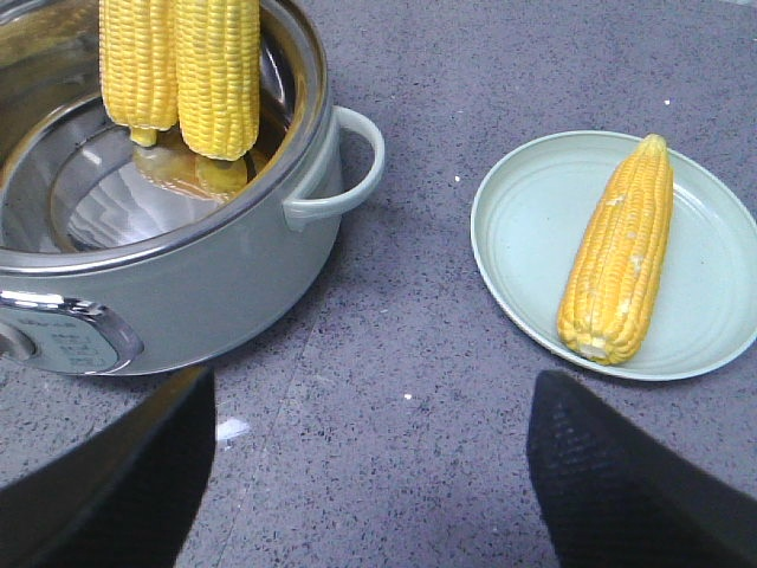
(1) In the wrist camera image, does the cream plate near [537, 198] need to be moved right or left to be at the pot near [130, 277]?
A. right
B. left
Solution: B.
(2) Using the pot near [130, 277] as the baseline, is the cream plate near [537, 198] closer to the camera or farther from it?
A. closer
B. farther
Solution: B.
